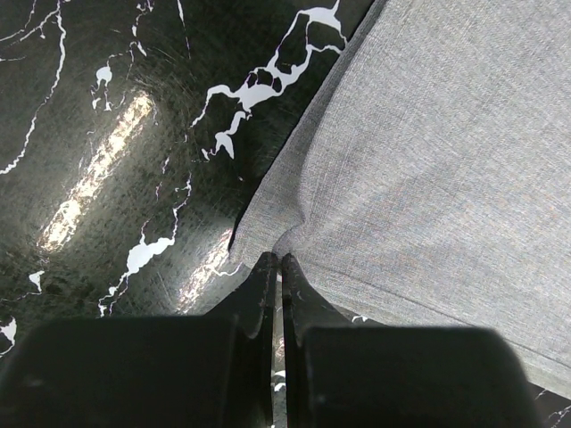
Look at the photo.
Need to know how much deeper the point at column 554, row 139 is than the point at column 98, row 202. No need to be exact.
approx. 0.03 m
Roughly how much farther back than the point at column 44, row 302 is the point at column 494, row 215? No need to be exact.
approx. 0.03 m
Report the point-to-point distance between the point at column 44, row 302 and the point at column 334, row 301. No need to be exact.
approx. 0.15 m
Work out how much farther the point at column 334, row 301 lies from the camera than the point at column 318, row 382 does. No need to be exact.
approx. 0.17 m
What's the length of the vector from the point at column 393, row 185 to the point at column 494, row 215? No need to be exact.
approx. 0.07 m
Measure the straight-line distance from the point at column 554, row 139 to the point at column 98, row 202. No need to be exact.
approx. 0.25 m
